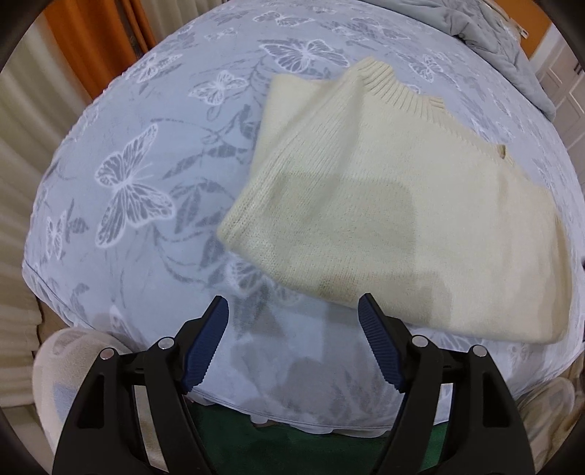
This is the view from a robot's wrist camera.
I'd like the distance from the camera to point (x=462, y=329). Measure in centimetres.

13.2 cm

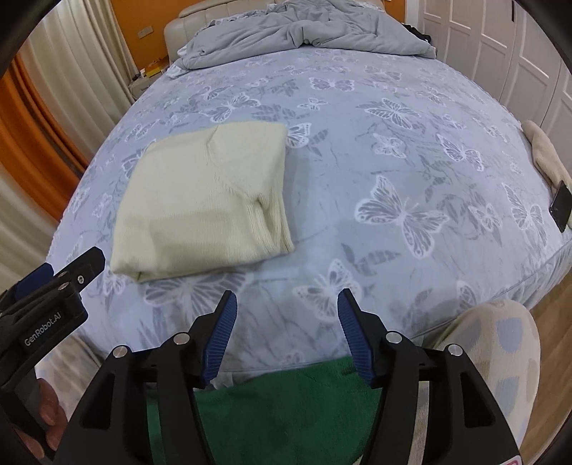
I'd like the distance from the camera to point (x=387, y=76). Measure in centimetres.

53.2 cm

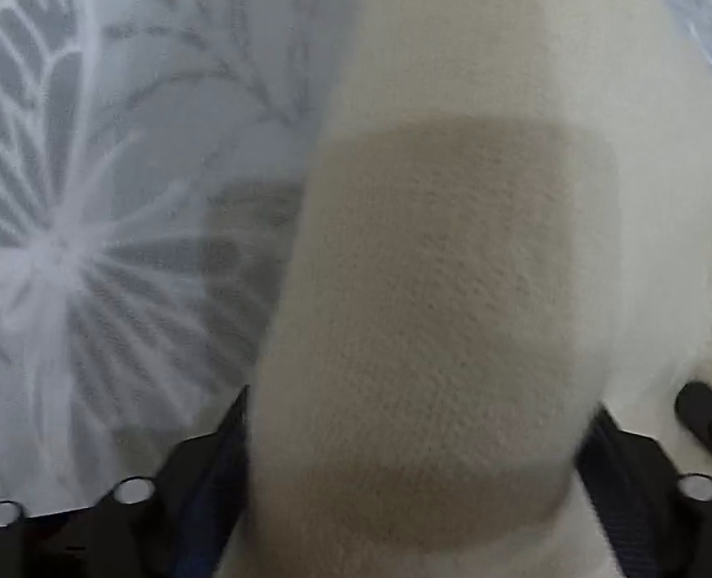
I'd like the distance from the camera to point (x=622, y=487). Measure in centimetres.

7.7 cm

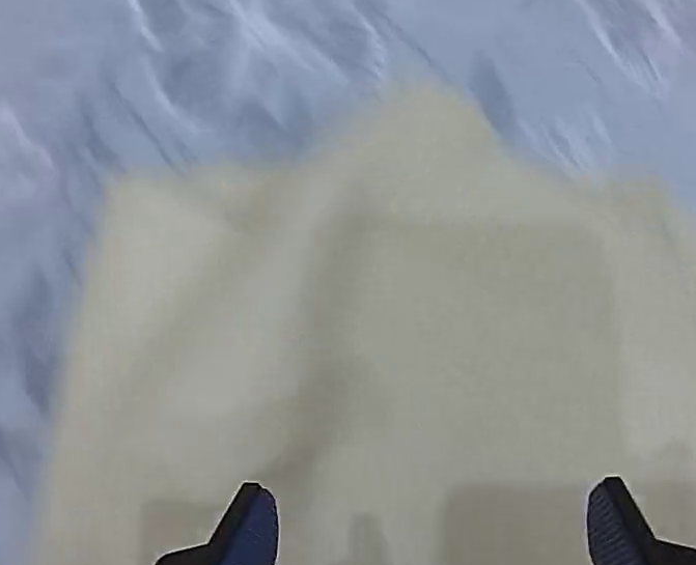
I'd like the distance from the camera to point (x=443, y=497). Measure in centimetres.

19.9 cm

